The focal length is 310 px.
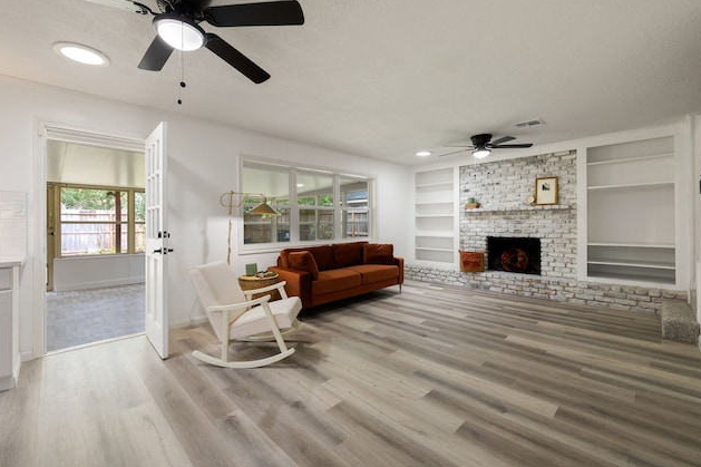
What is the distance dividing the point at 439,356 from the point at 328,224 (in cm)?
332

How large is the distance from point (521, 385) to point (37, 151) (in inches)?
183

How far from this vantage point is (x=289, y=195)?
195 inches

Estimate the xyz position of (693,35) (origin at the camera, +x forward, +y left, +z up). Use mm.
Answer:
(2132, -2404, 1391)

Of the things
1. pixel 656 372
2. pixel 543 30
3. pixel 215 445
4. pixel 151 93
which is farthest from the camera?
pixel 151 93

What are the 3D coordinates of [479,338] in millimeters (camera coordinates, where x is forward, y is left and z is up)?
(3253, -1378, -1115)

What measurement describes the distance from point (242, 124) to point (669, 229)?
6.19 meters

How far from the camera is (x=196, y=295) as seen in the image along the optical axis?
3826 millimetres

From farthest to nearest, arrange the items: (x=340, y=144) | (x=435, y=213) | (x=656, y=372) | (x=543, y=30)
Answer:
(x=435, y=213) > (x=340, y=144) > (x=656, y=372) > (x=543, y=30)

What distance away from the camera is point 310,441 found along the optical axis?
173 centimetres

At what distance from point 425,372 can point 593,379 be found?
1.30 meters

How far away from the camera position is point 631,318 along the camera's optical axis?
12.9 feet

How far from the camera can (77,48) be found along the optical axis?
2.26m

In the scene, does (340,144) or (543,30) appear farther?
(340,144)

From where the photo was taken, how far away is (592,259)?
196 inches

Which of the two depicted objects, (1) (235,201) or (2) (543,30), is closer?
(2) (543,30)

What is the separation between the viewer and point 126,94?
309 cm

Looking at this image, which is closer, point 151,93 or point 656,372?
point 656,372

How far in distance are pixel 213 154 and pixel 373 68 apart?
245 cm

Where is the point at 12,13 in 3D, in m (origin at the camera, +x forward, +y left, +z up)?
(1.92, 2.12, 1.38)

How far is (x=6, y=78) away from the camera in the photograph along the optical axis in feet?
8.91

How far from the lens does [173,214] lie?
364 centimetres

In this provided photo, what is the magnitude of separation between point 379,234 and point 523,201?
2703mm
